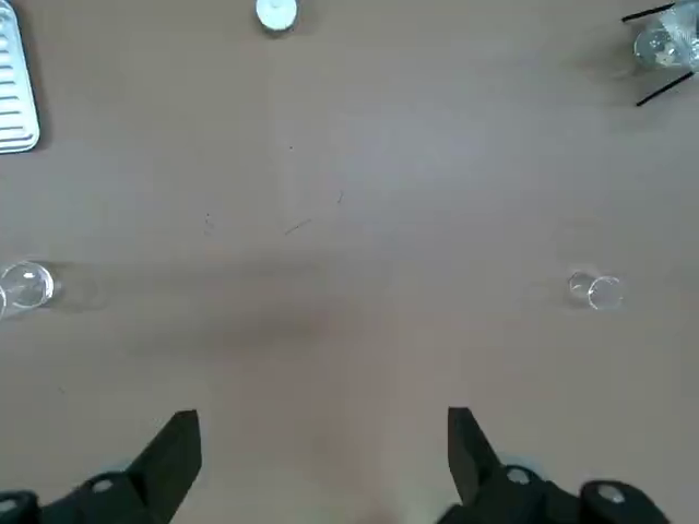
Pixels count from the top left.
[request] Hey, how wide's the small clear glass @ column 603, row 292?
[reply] 5.0 centimeters
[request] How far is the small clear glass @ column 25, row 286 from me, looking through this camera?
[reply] 62.2 centimeters
